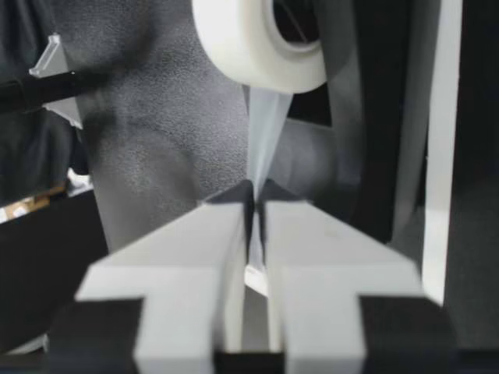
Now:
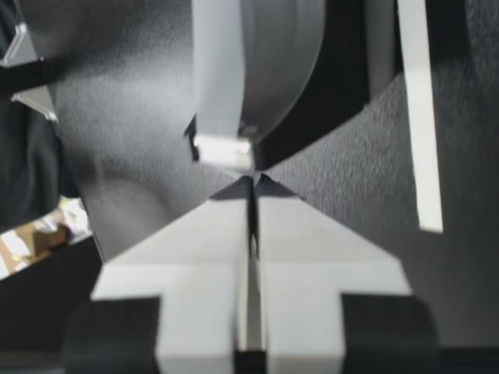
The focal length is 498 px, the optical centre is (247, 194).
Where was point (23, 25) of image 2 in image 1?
[56, 36]
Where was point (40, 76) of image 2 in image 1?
[69, 88]
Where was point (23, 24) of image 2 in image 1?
[56, 35]
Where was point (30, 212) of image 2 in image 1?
[36, 186]
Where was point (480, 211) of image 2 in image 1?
[479, 338]
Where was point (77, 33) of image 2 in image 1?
[113, 62]
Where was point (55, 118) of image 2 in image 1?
[80, 126]
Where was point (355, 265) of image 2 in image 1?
on the gripper
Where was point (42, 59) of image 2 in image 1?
[73, 73]
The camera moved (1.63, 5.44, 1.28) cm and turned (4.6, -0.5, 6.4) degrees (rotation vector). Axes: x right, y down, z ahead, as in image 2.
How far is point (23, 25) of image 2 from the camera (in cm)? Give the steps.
In image 1: (56, 36)
Lens distortion: small
Corrected for the turn = (56, 36) rotated by (-4.6, 0.5, -6.4) degrees = (51, 101)
Parallax in y = 101 - 25 = 76 px
Pixels from centre = 101 - 194 = -93 px
Depth = (focal length * move down - pixels from centre * move ahead) / parallax = (498 * 5.44 - (-93) * 1.28) / 76 = (2709.12 - (-119.04)) / 76 = 2828.16 / 76 = 37.2 cm
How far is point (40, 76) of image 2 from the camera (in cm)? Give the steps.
In image 1: (69, 88)
Lens distortion: small
Corrected for the turn = (69, 88) rotated by (-4.6, 0.5, -6.4) degrees = (68, 149)
Parallax in y = 149 - 76 = 73 px
Pixels from centre = 149 - 194 = -45 px
Depth = (focal length * move down - pixels from centre * move ahead) / parallax = (498 * 5.44 - (-45) * 1.28) / 73 = (2709.12 - (-57.6)) / 73 = 2766.72 / 73 = 37.9 cm
